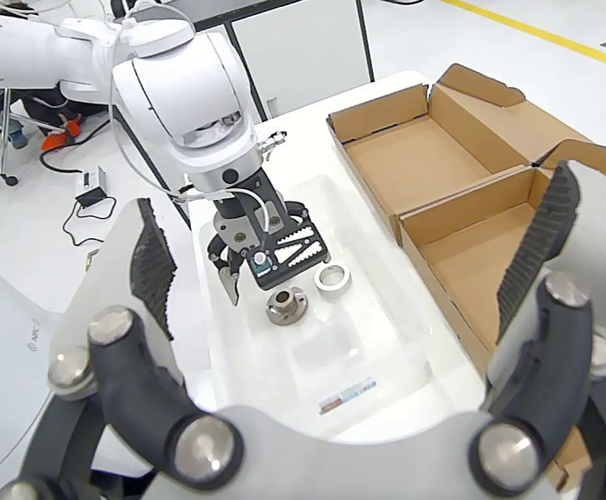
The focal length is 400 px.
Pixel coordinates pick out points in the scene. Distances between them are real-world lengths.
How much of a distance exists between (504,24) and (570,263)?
127.82 inches

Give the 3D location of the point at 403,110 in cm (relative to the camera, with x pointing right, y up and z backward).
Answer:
(19.2, 27.9, -76.5)

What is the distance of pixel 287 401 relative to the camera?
0.491 meters

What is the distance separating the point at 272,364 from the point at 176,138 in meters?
0.293

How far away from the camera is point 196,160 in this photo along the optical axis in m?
0.381

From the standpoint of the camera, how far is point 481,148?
0.634 metres

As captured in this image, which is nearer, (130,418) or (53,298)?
(130,418)

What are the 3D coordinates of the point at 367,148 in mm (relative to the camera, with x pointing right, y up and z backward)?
(115, 196, -756)

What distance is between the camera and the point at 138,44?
0.331m

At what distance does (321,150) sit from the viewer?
2.596 ft

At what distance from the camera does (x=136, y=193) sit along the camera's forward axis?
2.100 metres

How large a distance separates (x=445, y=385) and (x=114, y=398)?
43.4 centimetres

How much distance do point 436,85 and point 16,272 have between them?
2024mm

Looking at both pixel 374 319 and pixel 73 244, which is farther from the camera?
pixel 73 244

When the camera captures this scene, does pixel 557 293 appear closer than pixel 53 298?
Yes

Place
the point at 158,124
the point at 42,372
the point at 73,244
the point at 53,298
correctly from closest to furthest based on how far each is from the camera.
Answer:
1. the point at 158,124
2. the point at 42,372
3. the point at 53,298
4. the point at 73,244

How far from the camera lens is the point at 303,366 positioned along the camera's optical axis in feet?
1.678

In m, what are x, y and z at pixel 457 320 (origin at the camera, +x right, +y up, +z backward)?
(0.164, -0.078, -0.437)

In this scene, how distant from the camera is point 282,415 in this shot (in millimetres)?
480

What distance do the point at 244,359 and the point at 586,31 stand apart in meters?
2.959

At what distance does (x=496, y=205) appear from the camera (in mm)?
555

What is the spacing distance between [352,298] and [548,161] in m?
0.342

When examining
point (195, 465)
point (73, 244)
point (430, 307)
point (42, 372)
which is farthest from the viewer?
point (73, 244)
